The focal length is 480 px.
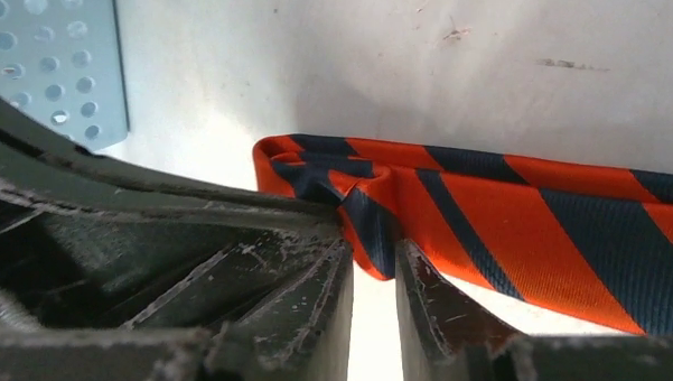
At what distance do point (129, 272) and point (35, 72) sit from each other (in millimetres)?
156

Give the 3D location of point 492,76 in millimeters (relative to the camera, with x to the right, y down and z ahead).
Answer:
(42, -31, 128)

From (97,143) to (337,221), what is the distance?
0.634ft

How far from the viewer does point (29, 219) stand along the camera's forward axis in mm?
122

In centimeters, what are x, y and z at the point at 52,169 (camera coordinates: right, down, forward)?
(-7.3, -0.5, 12.9)

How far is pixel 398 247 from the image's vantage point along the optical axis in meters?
0.136

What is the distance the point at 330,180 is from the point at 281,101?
0.053m

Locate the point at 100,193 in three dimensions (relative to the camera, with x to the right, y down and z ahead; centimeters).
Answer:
(-6.1, 0.1, 13.0)

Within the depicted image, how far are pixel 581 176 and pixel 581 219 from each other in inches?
0.42

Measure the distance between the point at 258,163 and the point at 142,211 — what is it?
58 mm

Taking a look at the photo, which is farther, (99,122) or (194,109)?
(99,122)

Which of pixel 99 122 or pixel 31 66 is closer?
pixel 31 66

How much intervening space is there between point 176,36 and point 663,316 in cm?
21.9

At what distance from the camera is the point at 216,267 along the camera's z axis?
0.482ft

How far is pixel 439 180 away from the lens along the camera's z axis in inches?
5.57

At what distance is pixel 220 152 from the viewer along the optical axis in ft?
0.792

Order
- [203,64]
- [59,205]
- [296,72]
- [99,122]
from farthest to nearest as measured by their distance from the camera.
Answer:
[99,122]
[203,64]
[296,72]
[59,205]

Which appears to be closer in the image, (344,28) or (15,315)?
(15,315)

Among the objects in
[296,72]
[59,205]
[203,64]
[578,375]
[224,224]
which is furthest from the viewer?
[203,64]

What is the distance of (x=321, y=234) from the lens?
0.515ft

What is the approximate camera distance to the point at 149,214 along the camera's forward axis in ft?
0.429

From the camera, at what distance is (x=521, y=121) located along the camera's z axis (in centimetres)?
12.7

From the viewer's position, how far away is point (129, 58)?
0.271 meters
